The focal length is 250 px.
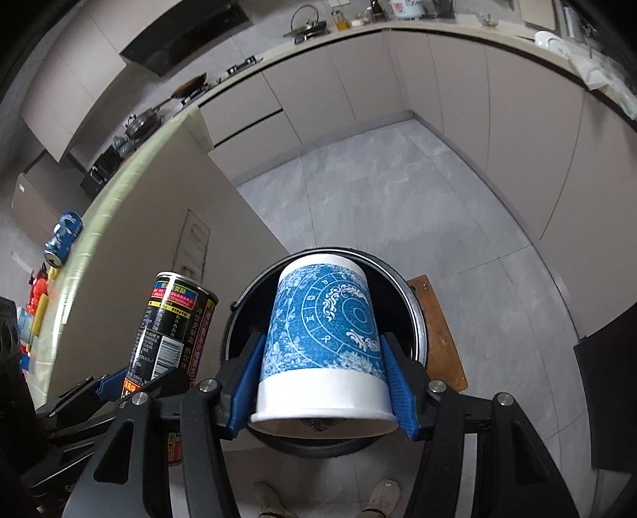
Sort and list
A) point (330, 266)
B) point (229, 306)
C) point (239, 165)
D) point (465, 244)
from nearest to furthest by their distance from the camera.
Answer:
point (330, 266) < point (229, 306) < point (465, 244) < point (239, 165)

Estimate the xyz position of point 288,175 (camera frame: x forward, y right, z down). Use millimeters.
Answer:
(1669, -234, -723)

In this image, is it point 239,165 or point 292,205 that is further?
point 239,165

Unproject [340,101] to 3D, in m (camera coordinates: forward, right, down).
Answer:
(1.393, 0.139, -1.211)

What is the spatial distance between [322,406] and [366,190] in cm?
135.4

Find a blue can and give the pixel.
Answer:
[64, 236]

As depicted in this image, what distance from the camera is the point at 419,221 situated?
1.076m

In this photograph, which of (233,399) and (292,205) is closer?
(233,399)

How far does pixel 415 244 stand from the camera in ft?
3.384

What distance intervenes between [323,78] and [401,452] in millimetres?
2018

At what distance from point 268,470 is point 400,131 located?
2149mm

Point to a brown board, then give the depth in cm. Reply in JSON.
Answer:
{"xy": [438, 330], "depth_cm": 43.4}

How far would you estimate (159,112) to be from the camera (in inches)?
60.40

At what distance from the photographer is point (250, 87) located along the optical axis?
3.932 feet

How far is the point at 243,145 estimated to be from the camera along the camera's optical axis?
1582mm

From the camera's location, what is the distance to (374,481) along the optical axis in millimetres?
635

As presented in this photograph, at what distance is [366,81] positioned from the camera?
4.160 feet

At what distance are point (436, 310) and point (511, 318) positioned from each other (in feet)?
1.904

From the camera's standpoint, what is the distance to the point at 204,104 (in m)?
1.224
